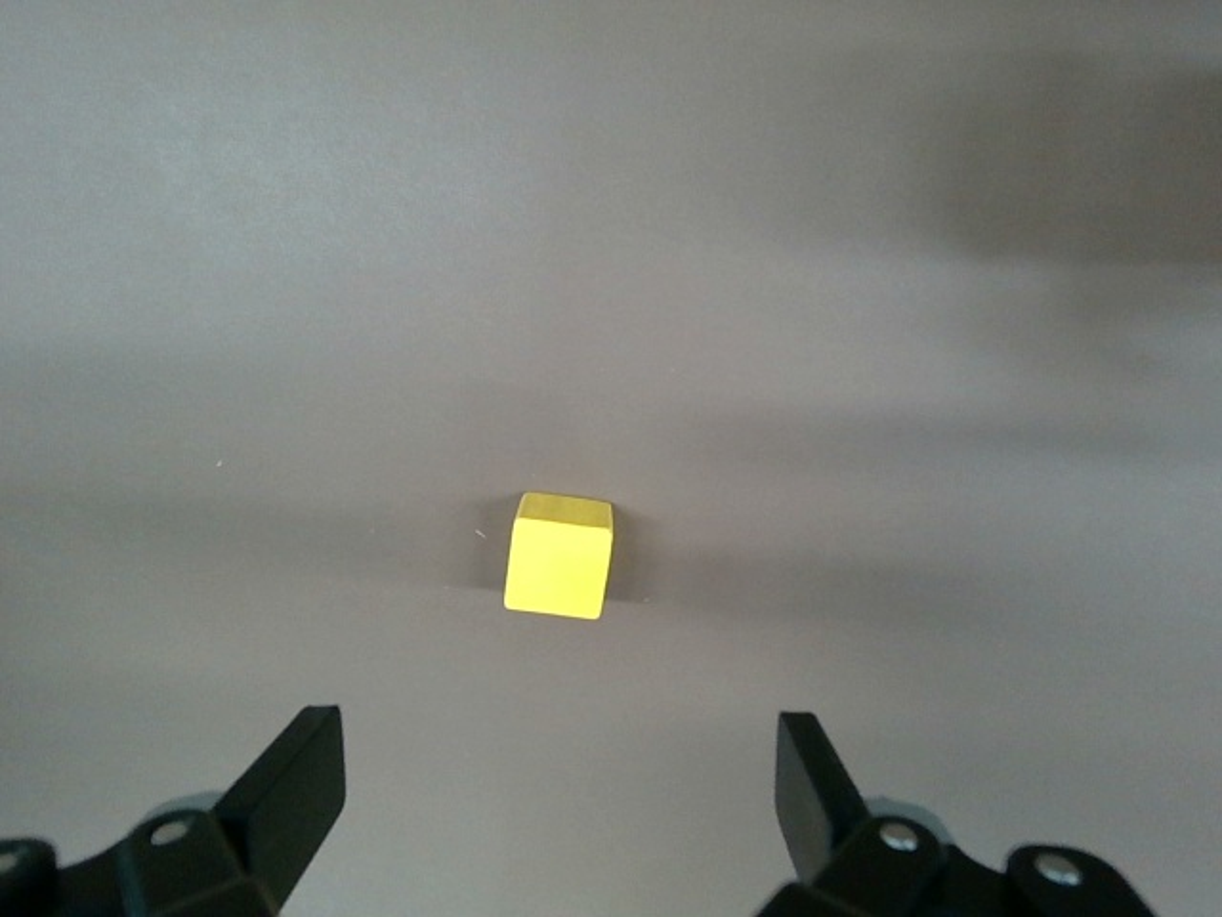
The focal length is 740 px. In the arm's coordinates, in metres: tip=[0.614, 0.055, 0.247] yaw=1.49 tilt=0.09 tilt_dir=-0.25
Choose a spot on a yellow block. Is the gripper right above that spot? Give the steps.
Yellow block: pixel (562, 533)
Where the gripper would land: (598, 478)
Error right in the picture ≈ -0.017 m
Error up in the picture ≈ -0.017 m
Picture right, in the arm's axes = (cos(yaw), sin(yaw)) = (cos(1.49), sin(1.49)) = (0.081, 0.997)
Picture up, in the arm's axes = (-sin(yaw), cos(yaw)) = (-0.997, 0.081)
Move = error right × picture right + error up × picture up = -0.017 × (0.081, 0.997) + (-0.017) × (-0.997, 0.081) = (0.016, -0.018) m
Goal = tip + move = (0.614, 0.055) + (0.016, -0.018) = (0.630, 0.037) m
Length of the move = √(0.016² + (-0.018)²) = 0.024 m
Lined up (within 0.02 m)? 0.024 ≥ 0.02, so no
